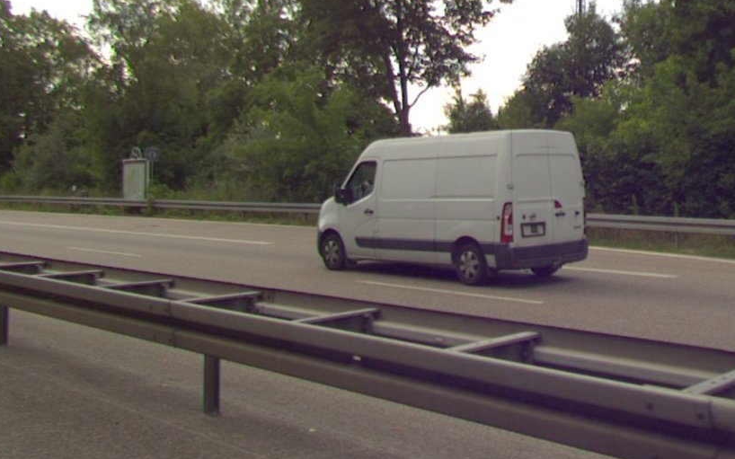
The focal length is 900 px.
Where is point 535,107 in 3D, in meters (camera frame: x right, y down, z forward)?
(9.43, -6.67, 49.56)

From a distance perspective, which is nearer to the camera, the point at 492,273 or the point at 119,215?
the point at 492,273

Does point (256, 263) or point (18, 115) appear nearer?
point (256, 263)

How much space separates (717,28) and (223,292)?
77.2 feet

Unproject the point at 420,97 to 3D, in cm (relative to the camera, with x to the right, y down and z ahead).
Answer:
(178, -429, 3000)

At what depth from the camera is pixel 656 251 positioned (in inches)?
529

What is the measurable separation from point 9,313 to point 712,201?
1485cm

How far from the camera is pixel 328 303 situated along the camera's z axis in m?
13.4

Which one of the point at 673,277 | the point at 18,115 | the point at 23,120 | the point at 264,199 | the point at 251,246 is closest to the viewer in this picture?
the point at 673,277

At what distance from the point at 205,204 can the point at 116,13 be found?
15.6m

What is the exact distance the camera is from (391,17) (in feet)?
89.5

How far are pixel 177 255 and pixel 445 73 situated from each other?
11321 millimetres

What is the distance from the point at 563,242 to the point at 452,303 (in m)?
1.82

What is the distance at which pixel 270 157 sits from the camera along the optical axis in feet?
117

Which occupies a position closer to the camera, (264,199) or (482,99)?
(264,199)

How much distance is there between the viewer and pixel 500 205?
13643 mm

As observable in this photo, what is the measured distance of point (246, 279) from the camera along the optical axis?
1698 cm

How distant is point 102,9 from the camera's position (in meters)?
49.0

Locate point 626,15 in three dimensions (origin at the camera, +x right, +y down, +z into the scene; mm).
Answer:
(14875, -11948, 49345)

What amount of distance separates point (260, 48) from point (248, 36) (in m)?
1.53

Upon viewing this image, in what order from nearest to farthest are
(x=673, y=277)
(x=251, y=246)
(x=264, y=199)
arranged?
(x=673, y=277) → (x=251, y=246) → (x=264, y=199)

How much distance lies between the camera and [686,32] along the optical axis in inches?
1411

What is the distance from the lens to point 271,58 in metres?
61.1
